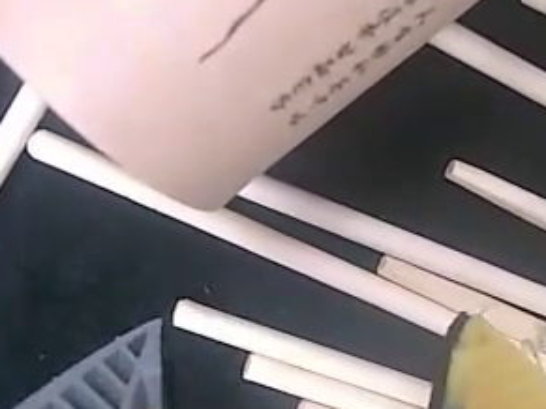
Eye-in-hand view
- Along the viewing direction, how far away is point (102, 378) (centimetres)? Tell me briefly.
- Approximately 12.1 cm.
- Along the viewing direction, how far away is point (462, 261) (centimetres)? Tell me briefly.
- Approximately 17.0 cm.
- Along the viewing direction, how far away is point (254, 372) (centimetres)? Tell me briefly.
- Approximately 17.6 cm.
- Along the viewing direction, how far away is point (246, 64) (centimetres)? Tell me briefly.
- Approximately 9.2 cm.
- Along the viewing direction, how far away is point (406, 134) (centimetres)? Tell me briefly.
- Approximately 16.9 cm.
